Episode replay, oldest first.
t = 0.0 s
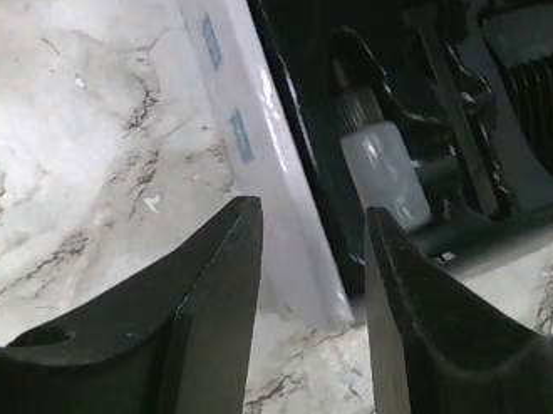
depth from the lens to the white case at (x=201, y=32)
about 20.6 cm
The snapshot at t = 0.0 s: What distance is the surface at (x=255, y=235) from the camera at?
about 13.8 cm
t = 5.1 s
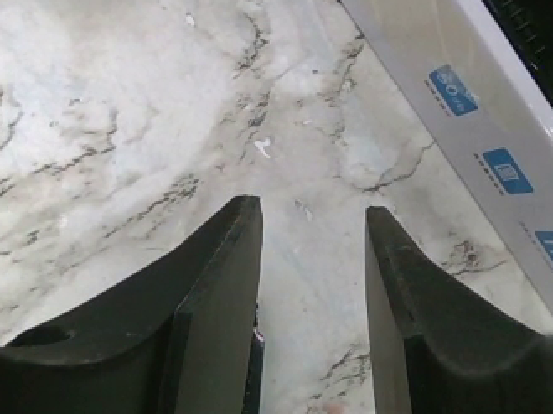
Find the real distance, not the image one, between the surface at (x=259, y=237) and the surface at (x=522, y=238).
about 10.4 cm
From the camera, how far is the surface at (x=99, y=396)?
about 5.6 cm
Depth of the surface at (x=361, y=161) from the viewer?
about 21.4 cm
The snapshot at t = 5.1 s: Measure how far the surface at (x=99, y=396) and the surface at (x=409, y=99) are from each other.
about 17.9 cm
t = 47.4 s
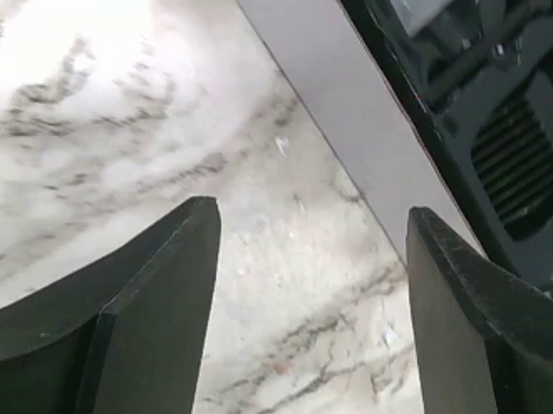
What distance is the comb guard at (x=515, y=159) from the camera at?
about 22.8 cm
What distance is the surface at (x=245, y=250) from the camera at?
about 24.1 cm
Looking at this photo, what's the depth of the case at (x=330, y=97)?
about 22.3 cm
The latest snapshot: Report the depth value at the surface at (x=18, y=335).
about 7.8 cm
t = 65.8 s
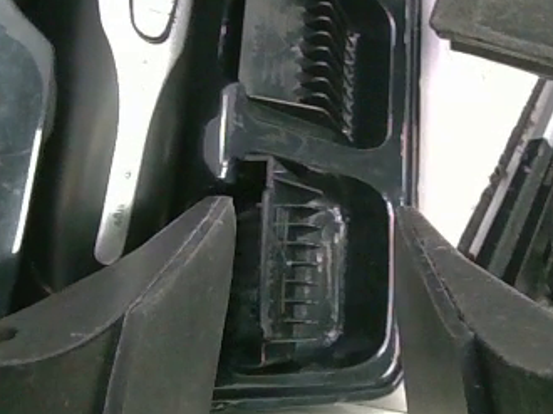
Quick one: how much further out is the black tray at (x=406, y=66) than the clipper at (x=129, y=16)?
about 5.6 cm
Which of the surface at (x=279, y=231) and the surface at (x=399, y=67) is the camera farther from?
the surface at (x=399, y=67)
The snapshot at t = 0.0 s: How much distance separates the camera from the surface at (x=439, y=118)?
about 19.1 cm
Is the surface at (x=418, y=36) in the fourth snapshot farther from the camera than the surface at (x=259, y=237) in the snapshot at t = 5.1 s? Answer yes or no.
yes
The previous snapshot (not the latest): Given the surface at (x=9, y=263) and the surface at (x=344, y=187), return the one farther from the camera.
the surface at (x=344, y=187)
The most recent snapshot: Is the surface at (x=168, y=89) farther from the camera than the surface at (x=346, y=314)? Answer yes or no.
no
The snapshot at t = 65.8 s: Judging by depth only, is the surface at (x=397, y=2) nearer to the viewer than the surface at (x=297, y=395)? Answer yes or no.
no
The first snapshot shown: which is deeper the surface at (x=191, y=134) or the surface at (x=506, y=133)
the surface at (x=191, y=134)
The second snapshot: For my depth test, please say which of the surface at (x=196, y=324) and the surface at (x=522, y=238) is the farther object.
the surface at (x=522, y=238)
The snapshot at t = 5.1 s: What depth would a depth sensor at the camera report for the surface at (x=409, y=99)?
about 21.7 cm
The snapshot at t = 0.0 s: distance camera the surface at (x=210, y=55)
about 20.6 cm
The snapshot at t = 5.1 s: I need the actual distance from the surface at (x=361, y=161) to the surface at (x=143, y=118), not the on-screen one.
about 7.0 cm
